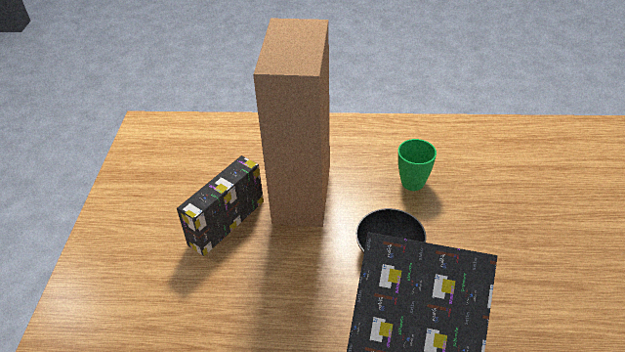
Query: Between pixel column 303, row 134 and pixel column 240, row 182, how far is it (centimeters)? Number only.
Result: 13
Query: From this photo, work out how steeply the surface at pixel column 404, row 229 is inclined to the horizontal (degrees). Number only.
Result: 45
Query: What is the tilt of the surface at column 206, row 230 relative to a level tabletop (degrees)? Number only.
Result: 90
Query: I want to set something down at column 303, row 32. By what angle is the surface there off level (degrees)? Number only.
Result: 0
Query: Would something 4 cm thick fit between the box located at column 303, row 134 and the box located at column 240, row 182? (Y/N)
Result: N
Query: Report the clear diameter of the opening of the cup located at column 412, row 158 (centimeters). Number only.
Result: 5
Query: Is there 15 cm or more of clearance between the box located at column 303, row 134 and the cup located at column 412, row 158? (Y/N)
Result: N
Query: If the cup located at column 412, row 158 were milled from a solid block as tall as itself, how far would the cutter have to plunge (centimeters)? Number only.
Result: 6
